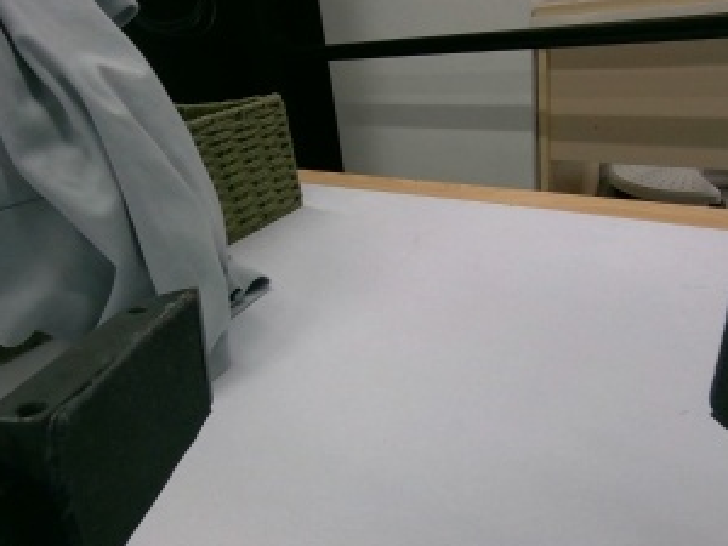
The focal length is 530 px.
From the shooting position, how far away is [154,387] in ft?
0.26

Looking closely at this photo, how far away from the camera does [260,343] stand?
13.96 inches

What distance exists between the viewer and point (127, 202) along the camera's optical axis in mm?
309

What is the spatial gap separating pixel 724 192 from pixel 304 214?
1803 mm

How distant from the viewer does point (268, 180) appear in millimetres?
544

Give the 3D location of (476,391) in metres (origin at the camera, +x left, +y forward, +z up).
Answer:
(-0.060, 0.276, -0.063)

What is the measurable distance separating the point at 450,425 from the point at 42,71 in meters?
0.29

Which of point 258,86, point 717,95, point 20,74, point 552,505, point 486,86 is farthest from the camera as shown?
point 258,86

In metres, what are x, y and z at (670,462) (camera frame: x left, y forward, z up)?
(-0.131, 0.214, -0.081)

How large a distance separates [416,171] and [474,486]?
164.9 centimetres

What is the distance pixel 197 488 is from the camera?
0.829 ft

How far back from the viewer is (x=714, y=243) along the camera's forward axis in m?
0.37

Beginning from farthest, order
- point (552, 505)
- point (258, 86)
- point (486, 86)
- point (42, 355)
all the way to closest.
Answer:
point (258, 86), point (486, 86), point (42, 355), point (552, 505)

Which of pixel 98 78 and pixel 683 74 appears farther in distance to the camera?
pixel 683 74

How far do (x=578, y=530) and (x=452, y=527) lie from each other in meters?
0.05

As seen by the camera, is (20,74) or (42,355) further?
(42,355)

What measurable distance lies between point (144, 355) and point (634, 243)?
392 mm

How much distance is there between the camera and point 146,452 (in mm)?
76

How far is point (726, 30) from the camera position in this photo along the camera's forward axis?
33.85 inches

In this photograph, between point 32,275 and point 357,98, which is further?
point 357,98

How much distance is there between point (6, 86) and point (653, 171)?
196.1 cm

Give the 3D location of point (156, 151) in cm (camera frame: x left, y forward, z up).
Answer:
(12.0, 31.8, 7.1)

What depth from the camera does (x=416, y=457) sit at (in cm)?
24.5
